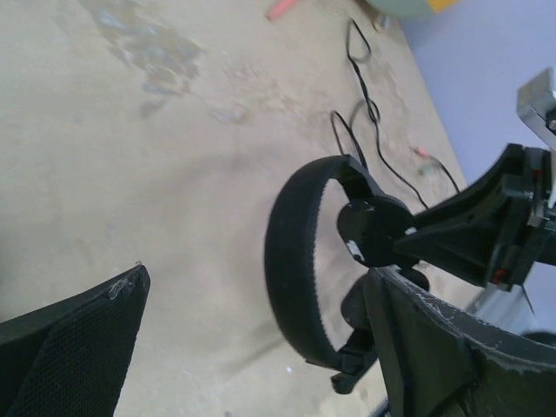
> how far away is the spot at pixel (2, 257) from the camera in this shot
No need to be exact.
25 cm.
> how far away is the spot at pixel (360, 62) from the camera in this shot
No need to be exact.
59 cm.
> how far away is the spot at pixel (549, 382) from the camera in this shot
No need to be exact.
4 cm.
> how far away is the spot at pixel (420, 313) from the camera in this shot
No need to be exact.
10 cm.
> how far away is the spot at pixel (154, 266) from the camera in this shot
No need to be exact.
31 cm.
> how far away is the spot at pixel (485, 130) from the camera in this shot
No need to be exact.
70 cm.
